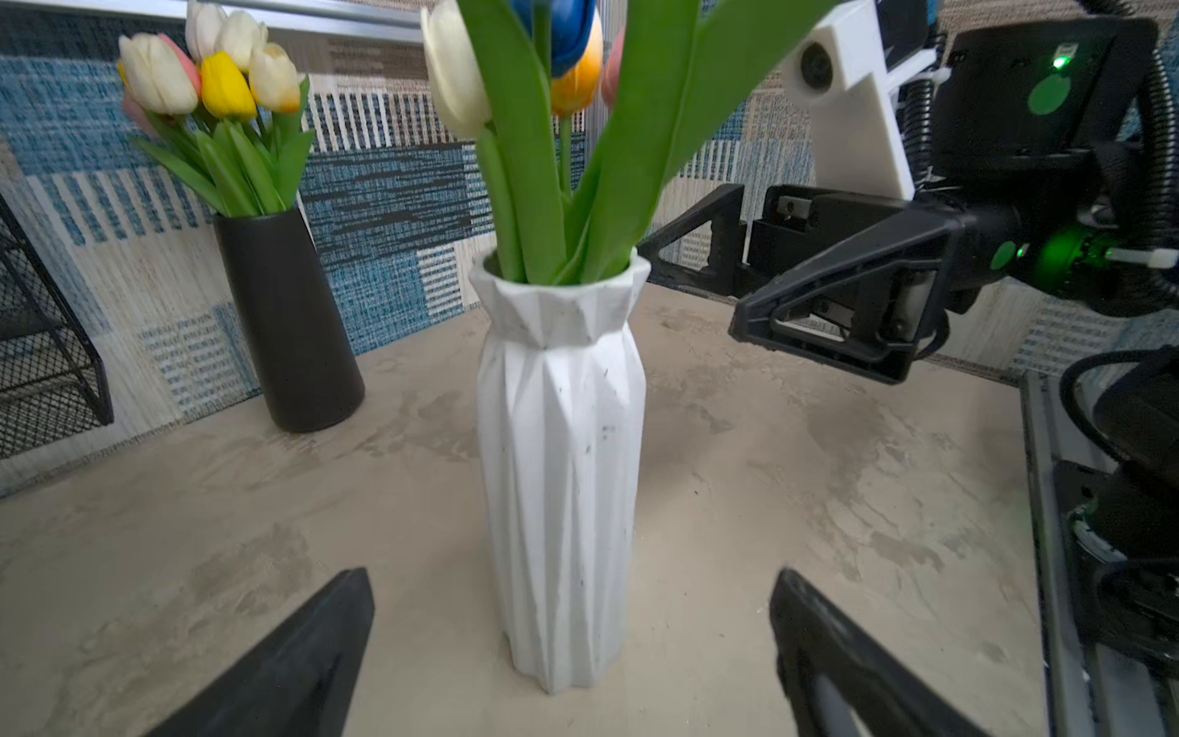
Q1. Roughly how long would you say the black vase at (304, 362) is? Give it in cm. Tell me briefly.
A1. Best guess, 20.8 centimeters.

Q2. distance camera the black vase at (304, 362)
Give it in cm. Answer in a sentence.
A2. The camera is 42.5 centimeters from the black vase at (304, 362).

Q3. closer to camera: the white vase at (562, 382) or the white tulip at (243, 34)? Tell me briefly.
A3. Going with the white vase.

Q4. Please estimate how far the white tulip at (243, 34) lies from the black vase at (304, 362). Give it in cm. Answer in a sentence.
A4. My estimate is 26.3 centimeters.

